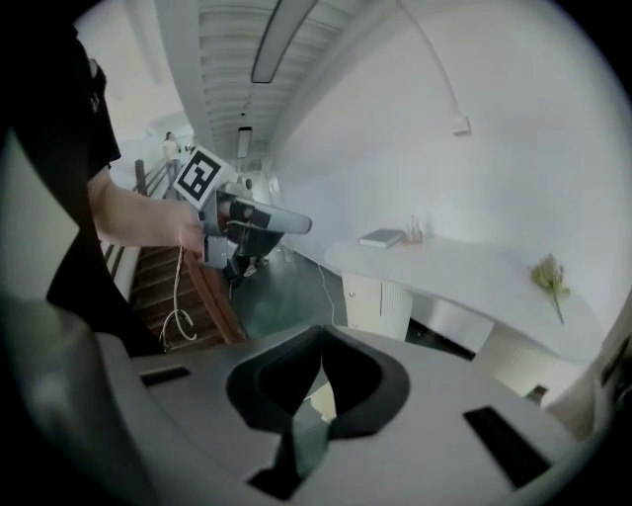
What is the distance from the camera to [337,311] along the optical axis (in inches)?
65.58

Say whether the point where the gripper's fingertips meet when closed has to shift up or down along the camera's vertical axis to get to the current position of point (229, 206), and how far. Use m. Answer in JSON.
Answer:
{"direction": "up", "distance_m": 0.110}

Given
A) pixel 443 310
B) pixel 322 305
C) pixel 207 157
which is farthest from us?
pixel 322 305

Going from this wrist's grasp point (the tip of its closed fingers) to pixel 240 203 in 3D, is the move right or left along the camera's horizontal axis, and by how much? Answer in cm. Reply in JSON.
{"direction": "left", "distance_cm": 9.2}

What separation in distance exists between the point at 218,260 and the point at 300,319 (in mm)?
1687

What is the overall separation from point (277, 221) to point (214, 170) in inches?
4.13

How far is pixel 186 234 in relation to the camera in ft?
0.598

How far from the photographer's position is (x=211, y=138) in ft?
5.587

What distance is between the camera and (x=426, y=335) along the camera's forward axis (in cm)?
99.2

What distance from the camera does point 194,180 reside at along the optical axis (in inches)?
5.77

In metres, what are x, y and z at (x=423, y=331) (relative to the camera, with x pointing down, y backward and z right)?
(0.674, -1.026, 0.880)

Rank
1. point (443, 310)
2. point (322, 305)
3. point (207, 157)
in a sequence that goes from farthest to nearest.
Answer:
1. point (322, 305)
2. point (443, 310)
3. point (207, 157)

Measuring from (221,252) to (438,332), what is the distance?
4.717 feet

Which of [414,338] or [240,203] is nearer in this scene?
[240,203]

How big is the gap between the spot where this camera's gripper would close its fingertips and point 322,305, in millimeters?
1823

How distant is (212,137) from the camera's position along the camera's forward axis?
66.70 inches

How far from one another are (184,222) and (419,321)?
1.514m

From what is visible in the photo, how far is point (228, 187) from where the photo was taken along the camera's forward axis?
170mm

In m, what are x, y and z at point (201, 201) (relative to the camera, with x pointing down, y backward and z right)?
(-0.062, -0.149, -0.143)

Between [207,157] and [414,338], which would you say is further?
[414,338]

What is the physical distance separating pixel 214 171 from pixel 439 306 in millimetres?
1330

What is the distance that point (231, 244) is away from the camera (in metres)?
0.192

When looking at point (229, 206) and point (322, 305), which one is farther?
point (322, 305)

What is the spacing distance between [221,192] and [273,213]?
0.229ft

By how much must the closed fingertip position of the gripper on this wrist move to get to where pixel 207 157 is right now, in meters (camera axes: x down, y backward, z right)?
(-0.174, -0.039, -0.135)

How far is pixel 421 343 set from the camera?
95.2 cm

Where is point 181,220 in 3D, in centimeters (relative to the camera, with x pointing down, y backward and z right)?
(-4.7, -17.6, -20.9)
